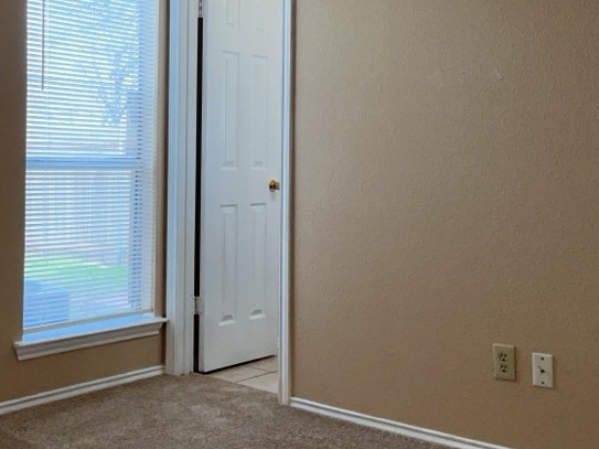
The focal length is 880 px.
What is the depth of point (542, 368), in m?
3.07
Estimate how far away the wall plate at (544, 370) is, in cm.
307.6
